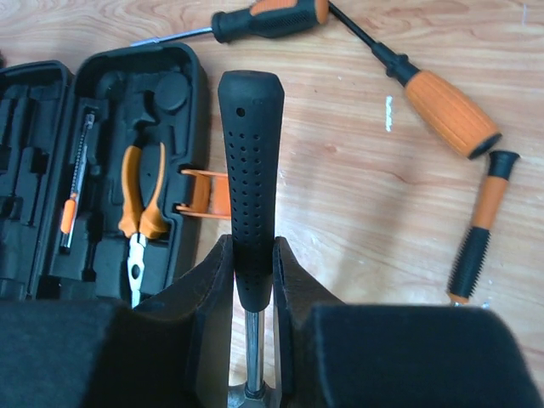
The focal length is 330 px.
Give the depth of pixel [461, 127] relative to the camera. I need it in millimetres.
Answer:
193
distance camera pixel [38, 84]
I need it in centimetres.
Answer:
37.1
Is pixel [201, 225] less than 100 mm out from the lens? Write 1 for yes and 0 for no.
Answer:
0
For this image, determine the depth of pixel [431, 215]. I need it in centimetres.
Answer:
21.6
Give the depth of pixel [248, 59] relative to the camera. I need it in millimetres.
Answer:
286
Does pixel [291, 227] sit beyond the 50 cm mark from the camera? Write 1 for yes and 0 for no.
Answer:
0
